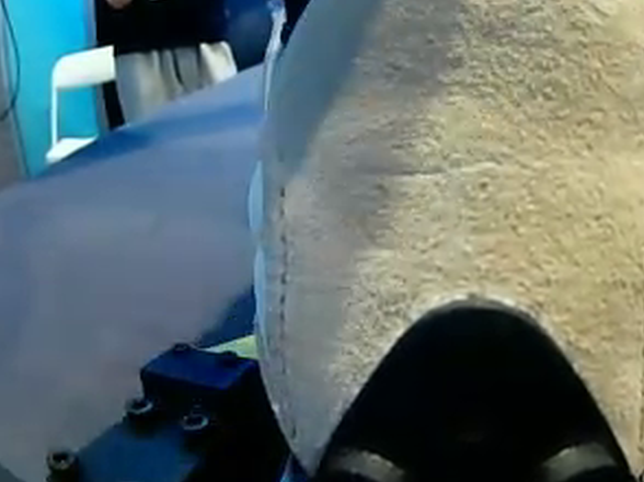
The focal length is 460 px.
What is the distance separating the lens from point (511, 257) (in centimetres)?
5.9

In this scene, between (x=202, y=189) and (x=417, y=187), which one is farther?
(x=202, y=189)

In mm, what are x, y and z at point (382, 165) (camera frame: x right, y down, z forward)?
(9, -11, 65)

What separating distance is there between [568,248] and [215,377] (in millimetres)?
67

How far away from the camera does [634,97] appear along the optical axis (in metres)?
0.054

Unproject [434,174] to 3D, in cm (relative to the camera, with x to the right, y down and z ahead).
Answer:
(1.6, -0.9, 6.2)

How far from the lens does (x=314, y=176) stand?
0.071 metres

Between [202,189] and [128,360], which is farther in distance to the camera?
[202,189]

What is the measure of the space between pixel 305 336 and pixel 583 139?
5.1 centimetres

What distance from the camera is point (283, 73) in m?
0.076

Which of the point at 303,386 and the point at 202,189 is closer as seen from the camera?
the point at 303,386

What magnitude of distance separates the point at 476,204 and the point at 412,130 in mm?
14

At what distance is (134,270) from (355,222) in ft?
0.600

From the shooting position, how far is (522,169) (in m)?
0.059

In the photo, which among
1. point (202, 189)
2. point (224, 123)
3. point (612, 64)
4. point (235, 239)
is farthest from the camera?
point (224, 123)

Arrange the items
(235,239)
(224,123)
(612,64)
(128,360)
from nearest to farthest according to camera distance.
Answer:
(612,64) < (128,360) < (235,239) < (224,123)

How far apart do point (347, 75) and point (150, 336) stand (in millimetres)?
146

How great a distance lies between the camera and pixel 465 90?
6.0 cm

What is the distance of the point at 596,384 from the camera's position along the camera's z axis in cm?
5.7

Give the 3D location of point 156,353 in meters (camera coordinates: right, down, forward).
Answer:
(-0.065, 0.044, 0.165)

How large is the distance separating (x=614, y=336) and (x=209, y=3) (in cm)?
144.7

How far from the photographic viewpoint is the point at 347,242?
0.222ft

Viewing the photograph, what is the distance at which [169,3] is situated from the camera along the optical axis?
118.2cm
